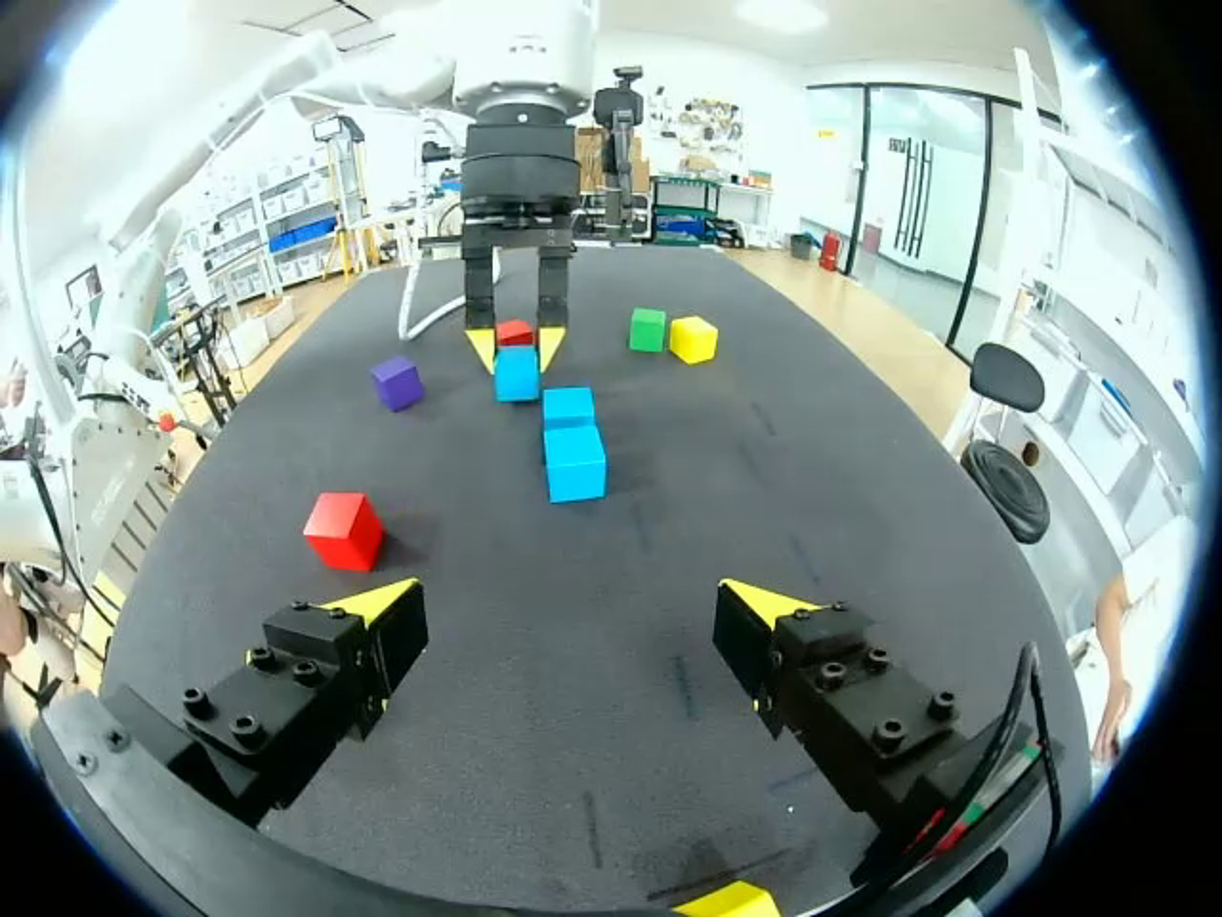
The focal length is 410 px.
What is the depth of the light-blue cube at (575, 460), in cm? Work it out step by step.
Actual span ≈ 4.0 cm
Edge pixels: (572, 426), (579, 498)
Apparent span = sqrt((579 - 572)^2 + (498 - 426)^2) = 72 px
Depth = focal length * actual span / apparent span = 410 * 4.0 / 72 = 22.8 cm
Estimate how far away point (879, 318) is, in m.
2.49
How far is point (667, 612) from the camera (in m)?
0.17
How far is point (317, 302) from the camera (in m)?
2.90
